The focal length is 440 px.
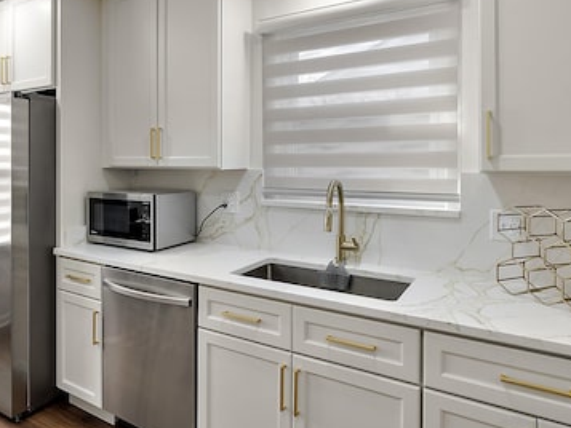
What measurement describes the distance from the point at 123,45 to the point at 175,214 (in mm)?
1063

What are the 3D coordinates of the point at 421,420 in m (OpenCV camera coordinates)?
(0.43, 0.66, 1.57)

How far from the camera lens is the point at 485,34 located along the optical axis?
5.30 ft

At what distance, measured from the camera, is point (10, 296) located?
2.24 meters

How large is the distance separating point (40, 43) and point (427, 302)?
2.39 m

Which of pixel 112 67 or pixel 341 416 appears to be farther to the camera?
pixel 112 67

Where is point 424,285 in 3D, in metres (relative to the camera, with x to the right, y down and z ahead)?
(0.55, 0.28, 1.92)

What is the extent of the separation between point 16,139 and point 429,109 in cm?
205

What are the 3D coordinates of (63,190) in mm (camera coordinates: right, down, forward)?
(-1258, -132, 2365)

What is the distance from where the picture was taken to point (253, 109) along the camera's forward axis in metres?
2.47

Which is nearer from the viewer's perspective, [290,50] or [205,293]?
[205,293]

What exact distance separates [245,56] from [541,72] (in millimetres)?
1422

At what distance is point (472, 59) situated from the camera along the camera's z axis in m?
1.95

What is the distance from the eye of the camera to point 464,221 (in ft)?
6.64

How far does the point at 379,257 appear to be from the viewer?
7.27 ft

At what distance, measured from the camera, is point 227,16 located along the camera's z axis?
86.6 inches

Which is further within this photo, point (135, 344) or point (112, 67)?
point (112, 67)

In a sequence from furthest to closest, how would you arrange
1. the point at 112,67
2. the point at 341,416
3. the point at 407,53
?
the point at 112,67 → the point at 407,53 → the point at 341,416

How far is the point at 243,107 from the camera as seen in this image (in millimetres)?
2413

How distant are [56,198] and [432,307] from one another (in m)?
1.97

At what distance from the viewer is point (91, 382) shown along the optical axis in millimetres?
2308

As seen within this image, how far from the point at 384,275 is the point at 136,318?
117cm

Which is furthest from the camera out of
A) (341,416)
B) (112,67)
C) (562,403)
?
(112,67)
